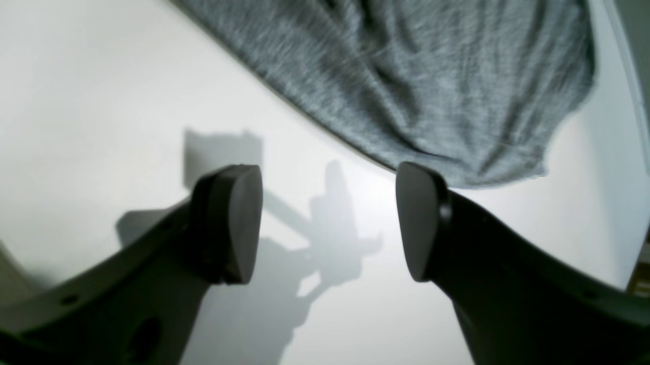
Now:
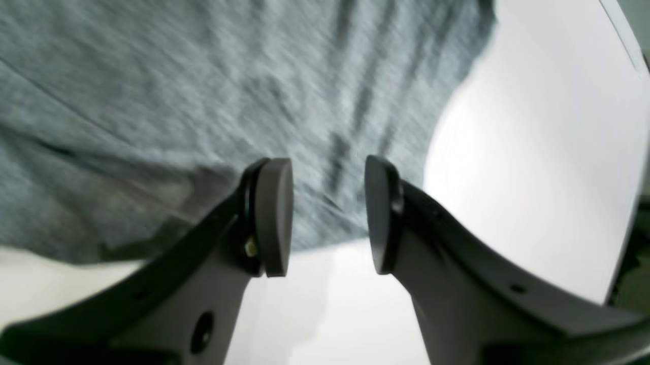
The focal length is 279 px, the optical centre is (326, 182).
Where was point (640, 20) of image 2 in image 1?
out of view
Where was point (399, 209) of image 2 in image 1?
on the gripper
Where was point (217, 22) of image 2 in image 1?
out of view
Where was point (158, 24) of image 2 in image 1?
out of view
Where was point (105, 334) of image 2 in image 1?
on the gripper
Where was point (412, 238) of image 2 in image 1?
on the gripper
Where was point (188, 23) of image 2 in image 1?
out of view
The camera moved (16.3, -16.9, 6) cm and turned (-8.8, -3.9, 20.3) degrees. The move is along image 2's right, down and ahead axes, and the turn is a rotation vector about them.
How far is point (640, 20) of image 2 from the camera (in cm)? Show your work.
In image 1: out of view, so can't triangulate
Estimated depth ≈ 38.3 cm
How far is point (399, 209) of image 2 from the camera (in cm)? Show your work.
In image 1: it moves with the camera, so can't triangulate
Estimated depth ≈ 8.7 cm
